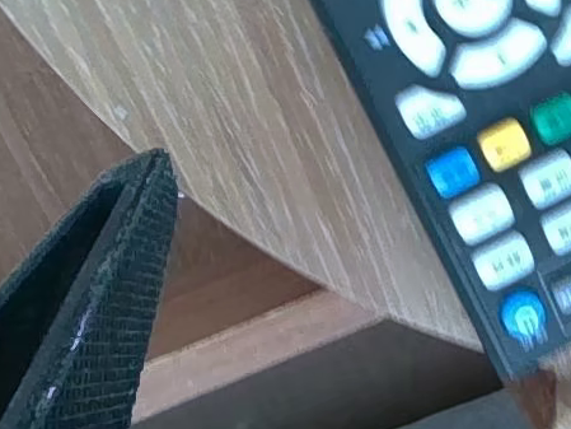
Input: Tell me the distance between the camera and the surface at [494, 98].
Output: About 14.2 centimetres.
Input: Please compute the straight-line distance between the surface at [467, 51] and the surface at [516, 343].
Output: About 5.9 centimetres.
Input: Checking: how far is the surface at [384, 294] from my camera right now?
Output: About 17.2 centimetres.
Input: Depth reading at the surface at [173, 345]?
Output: About 21.9 centimetres.
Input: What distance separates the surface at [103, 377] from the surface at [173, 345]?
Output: About 12.7 centimetres.
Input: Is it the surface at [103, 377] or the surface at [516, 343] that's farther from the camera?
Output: The surface at [516, 343].
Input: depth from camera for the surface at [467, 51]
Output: About 13.9 centimetres.
